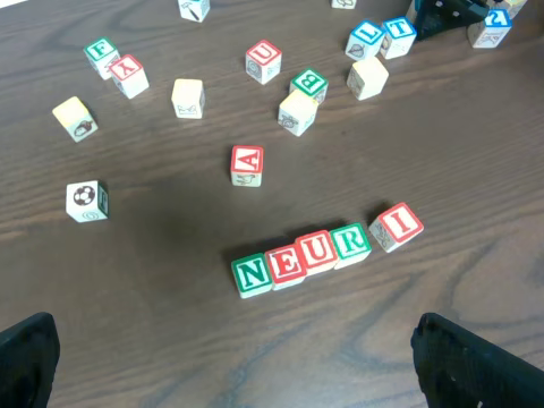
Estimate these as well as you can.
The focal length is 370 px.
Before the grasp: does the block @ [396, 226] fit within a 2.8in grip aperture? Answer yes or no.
Yes.
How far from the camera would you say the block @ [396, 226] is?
The camera is 12.8in from the block @ [396, 226].
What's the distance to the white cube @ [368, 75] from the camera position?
Close to 15.4in.
